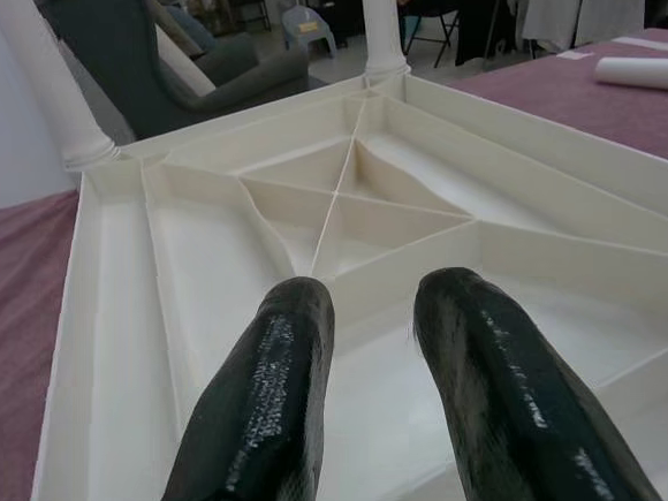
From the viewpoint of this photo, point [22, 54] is 35.8 centimetres away.
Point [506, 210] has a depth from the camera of 25.9 centimetres.
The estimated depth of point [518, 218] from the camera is 25.0 centimetres.
